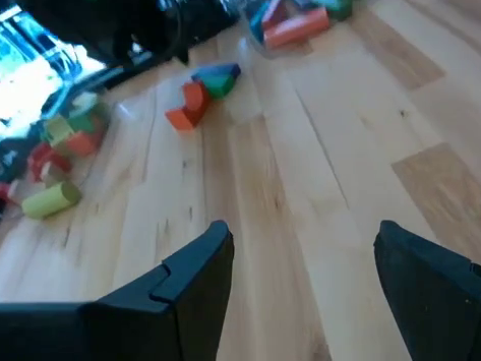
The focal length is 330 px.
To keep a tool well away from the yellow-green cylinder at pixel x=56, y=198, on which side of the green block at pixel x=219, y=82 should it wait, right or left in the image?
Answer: right
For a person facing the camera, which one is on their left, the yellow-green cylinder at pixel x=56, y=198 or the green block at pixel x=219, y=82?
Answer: the green block
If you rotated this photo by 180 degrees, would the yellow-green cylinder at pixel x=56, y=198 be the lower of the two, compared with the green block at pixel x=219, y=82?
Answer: no
